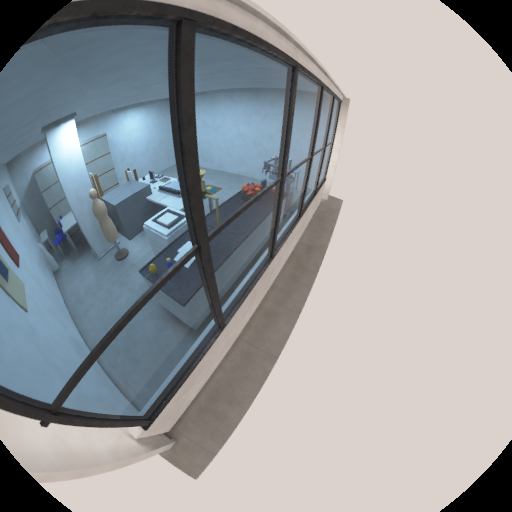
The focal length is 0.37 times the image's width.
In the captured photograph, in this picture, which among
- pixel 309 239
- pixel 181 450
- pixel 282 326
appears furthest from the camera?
pixel 309 239

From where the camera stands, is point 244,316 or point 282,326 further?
point 282,326

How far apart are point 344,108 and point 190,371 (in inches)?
235.35

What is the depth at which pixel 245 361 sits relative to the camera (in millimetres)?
2276

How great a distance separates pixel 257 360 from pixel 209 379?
697mm

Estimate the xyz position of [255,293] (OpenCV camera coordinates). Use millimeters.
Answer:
(-6, 486, 2427)

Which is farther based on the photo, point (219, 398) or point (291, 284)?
point (291, 284)

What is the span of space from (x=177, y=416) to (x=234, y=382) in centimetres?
88.1

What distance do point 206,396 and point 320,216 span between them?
15.369 feet

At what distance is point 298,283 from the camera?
3239 mm

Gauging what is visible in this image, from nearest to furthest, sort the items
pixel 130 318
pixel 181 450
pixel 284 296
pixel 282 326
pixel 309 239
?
pixel 130 318, pixel 181 450, pixel 282 326, pixel 284 296, pixel 309 239

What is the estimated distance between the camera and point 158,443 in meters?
1.080

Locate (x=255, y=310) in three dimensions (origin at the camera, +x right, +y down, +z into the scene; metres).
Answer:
(-0.008, 0.840, 2.842)

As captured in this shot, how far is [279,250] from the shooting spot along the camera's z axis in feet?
8.870

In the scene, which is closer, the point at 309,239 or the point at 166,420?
the point at 166,420

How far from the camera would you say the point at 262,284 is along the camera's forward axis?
8.463ft

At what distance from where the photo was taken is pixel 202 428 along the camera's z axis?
1572 millimetres

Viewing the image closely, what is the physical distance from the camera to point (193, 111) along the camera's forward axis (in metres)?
0.527

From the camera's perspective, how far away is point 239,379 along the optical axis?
2093mm

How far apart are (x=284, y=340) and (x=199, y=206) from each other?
231.7 centimetres

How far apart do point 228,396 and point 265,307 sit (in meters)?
1.455

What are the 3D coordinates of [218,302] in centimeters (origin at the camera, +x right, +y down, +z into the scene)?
(-29.4, 36.4, 143.6)

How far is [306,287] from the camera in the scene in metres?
3.184
